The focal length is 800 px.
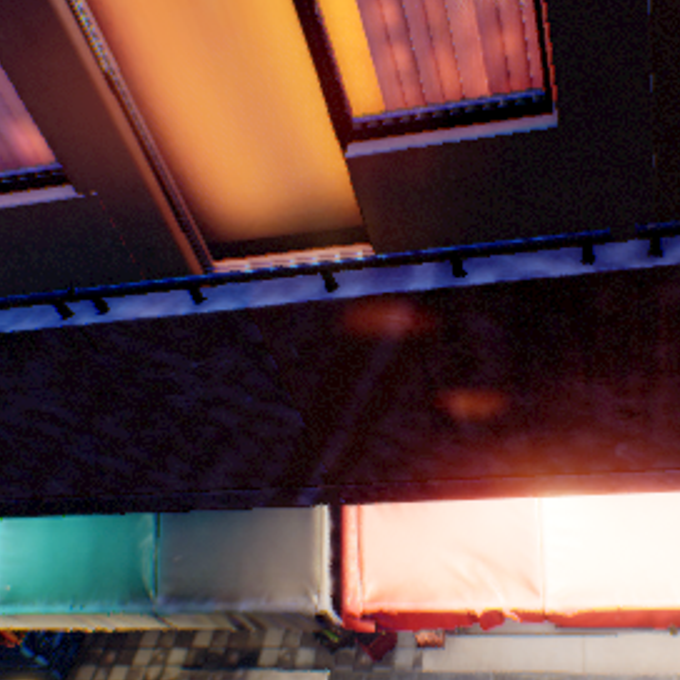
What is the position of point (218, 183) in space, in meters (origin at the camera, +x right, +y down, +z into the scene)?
(-0.68, -0.90, 4.82)

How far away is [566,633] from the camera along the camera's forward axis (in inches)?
283

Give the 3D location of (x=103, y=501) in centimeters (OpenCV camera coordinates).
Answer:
(-114, 80, 409)

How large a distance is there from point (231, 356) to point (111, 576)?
3.24m

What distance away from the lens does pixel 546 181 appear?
3849mm

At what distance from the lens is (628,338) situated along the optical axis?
2704 millimetres

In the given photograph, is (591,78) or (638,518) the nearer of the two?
(591,78)

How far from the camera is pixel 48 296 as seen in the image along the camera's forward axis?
3.20 meters

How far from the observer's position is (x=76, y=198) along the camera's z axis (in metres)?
4.53

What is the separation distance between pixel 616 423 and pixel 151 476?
6.97 feet

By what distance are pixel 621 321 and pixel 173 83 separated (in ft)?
9.40

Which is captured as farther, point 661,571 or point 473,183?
point 661,571

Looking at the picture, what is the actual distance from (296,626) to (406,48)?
3666 millimetres

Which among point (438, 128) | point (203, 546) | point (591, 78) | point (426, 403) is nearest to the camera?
point (426, 403)

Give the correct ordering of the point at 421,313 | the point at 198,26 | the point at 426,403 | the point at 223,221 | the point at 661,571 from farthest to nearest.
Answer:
the point at 223,221 → the point at 661,571 → the point at 198,26 → the point at 426,403 → the point at 421,313

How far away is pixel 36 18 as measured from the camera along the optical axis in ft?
12.7

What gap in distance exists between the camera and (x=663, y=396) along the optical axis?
2.85 metres

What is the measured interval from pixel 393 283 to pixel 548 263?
1.78 ft

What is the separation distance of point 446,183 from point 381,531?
2.32 meters

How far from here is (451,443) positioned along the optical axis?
326 cm

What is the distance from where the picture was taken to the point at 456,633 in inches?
295

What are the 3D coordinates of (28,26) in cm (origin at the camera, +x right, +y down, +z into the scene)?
(-139, -142, 391)

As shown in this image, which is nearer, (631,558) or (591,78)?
(591,78)
